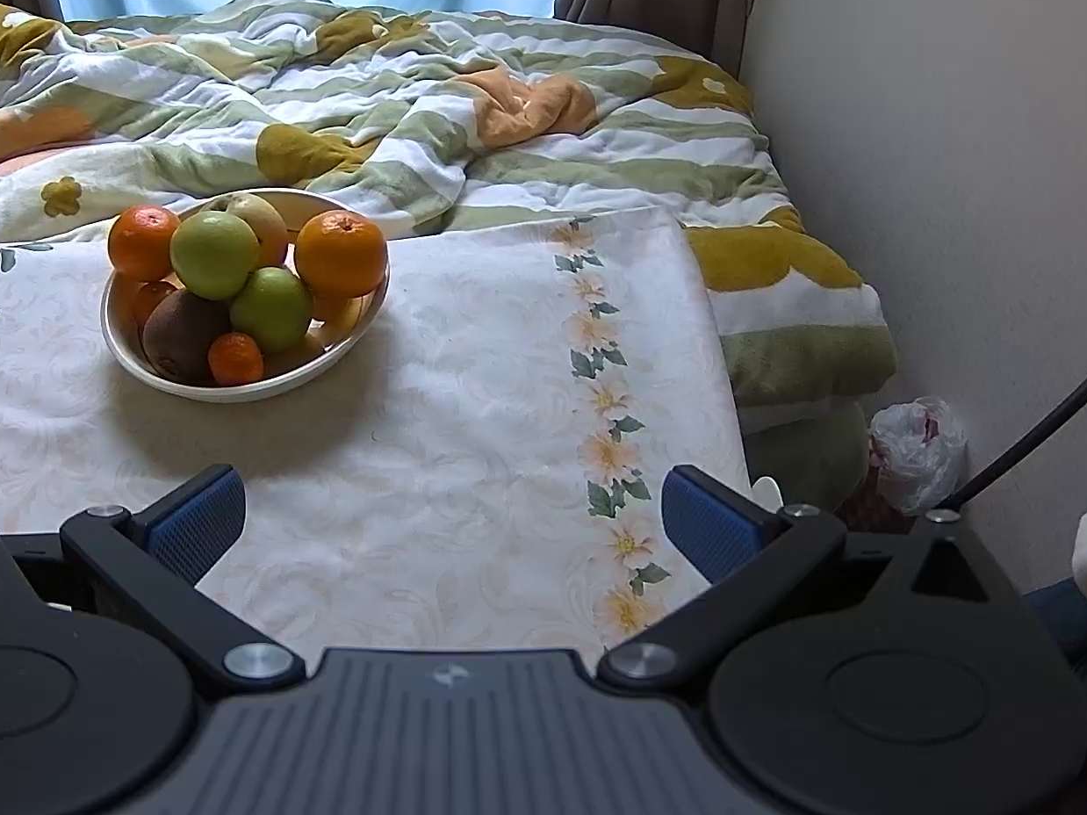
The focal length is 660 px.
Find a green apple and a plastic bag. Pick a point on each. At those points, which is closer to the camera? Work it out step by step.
Green apple: at (270, 309), depth ≈ 38.3 cm
Plastic bag: at (919, 440), depth ≈ 65.9 cm
Compare the depths: 38.3 < 65.9
Answer: green apple
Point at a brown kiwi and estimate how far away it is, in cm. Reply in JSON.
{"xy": [177, 336], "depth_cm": 37.1}
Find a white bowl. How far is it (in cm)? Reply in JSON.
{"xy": [295, 368], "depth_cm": 38.7}
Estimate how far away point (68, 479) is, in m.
0.34
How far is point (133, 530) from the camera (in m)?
0.09
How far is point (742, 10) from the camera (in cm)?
122.1
